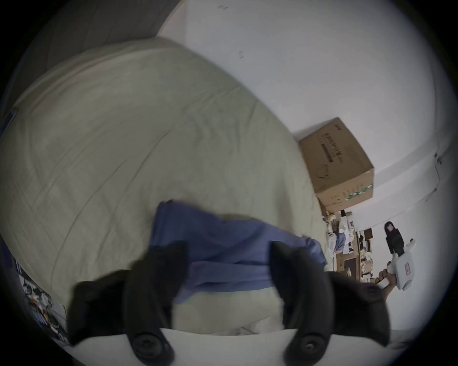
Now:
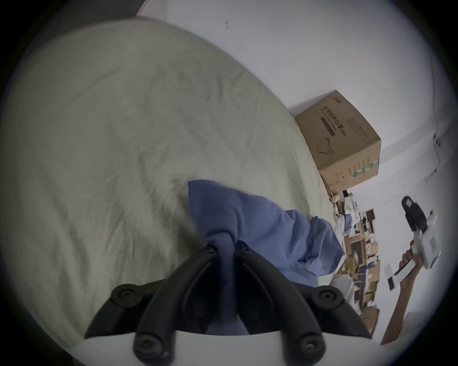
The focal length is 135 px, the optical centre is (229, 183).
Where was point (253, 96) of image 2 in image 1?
[262, 135]
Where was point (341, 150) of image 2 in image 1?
[337, 176]
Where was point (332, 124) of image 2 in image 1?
[331, 151]
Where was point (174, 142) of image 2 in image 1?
[216, 194]
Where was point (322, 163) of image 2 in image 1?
[320, 186]
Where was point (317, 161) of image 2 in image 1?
[315, 185]
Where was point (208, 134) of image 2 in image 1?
[232, 185]
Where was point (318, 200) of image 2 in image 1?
[309, 221]
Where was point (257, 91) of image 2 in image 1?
[265, 127]
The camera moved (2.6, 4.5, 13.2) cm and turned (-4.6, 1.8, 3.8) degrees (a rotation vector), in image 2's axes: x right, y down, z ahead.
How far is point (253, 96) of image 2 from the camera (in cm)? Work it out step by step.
In image 1: (262, 135)
Lens distortion: too large to triangulate
Depth ≈ 40.2 cm
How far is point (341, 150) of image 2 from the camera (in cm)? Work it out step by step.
In image 1: (337, 176)
Lens distortion: too large to triangulate
Depth ≈ 64.0 cm
